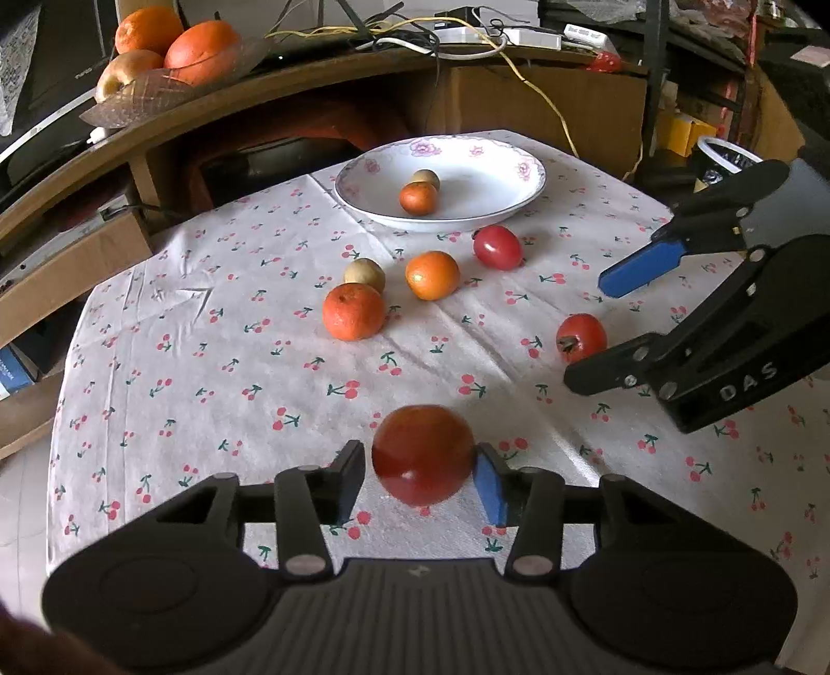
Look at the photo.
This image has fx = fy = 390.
1. Give me the width of the red tomato near (497, 247), please. Measure in centimeters. Tell me briefly.
Best guess: 3.3 centimetres.
2. I'd like the distance from the camera to the small tan round fruit near (364, 270). Measure in centimeters. Tell me briefly.
About 23.9 centimetres.
3. Could you check which is nearer to the camera, the white flowered bowl near (488, 179) or the red tomato near (497, 247)? Tell me briefly.
Going with the red tomato.
